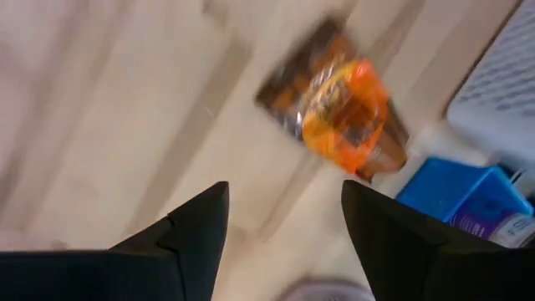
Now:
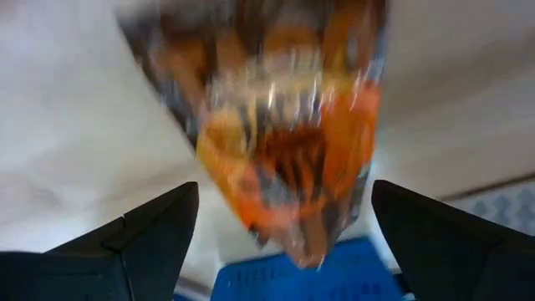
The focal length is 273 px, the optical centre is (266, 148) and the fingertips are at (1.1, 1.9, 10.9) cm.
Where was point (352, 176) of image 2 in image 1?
[384, 106]
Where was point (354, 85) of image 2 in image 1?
[357, 64]
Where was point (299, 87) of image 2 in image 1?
[333, 81]
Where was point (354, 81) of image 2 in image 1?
[355, 63]
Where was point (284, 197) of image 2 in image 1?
[365, 135]
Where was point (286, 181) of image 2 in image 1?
[357, 126]
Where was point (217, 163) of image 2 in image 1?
[319, 145]
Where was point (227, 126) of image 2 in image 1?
[312, 119]
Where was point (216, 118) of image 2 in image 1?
[306, 118]
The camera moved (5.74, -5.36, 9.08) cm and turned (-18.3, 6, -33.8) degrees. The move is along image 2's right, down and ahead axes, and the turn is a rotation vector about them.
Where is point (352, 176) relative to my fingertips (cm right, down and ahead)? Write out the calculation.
In image 1: (384, 106)
Lens distortion: small
Corrected for the turn = (384, 106) rotated by (18.3, -6, 33.8) degrees = (387, 88)
Shift in y = 88 - 176 = -88 px
Pixels from centre = 88 - 148 = -60 px
Depth = (focal length * move down - pixels from centre * move ahead) / shift = (273 * (-5.36) - (-60) * 9.08) / (-88) = (-1463.28 - (-544.8)) / (-88) = -918.48 / (-88) = 10.4 cm
Right of the camera = (x - centre x) * depth / focal length = (352 - 266) * 10.4 / 273 = 3.3 cm
Down from the camera = (y - centre y) * depth / focal length = (176 - 148) * 10.4 / 273 = 1.1 cm
From the fingertips = (right, down, depth) - fingertips = (3.3, 1.1, 10.4) - (1.1, 1.9, 10.9) = (2.2, -0.8, -0.5) cm
Would the fingertips close on that exact spot? maybe
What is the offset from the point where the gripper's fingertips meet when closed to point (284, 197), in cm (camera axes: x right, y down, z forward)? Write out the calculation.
In image 1: (365, 135)
Lens distortion: small
Corrected for the turn = (365, 135) rotated by (18.3, -6, 33.8) degrees = (353, 102)
Shift in y = 102 - 197 = -95 px
Pixels from centre = 102 - 148 = -46 px
Depth = (focal length * move down - pixels from centre * move ahead) / shift = (273 * (-5.36) - (-46) * 9.08) / (-95) = (-1463.28 - (-417.68)) / (-95) = -1045.6 / (-95) = 11.0 cm
Right of the camera = (x - centre x) * depth / focal length = (284 - 266) * 11.0 / 273 = 0.7 cm
Down from the camera = (y - centre y) * depth / focal length = (197 - 148) * 11.0 / 273 = 2.0 cm
From the fingertips = (right, down, depth) - fingertips = (0.7, 2.0, 11.0) - (1.1, 1.9, 10.9) = (-0.4, 0.1, 0.1) cm
Would the fingertips close on that exact spot? yes
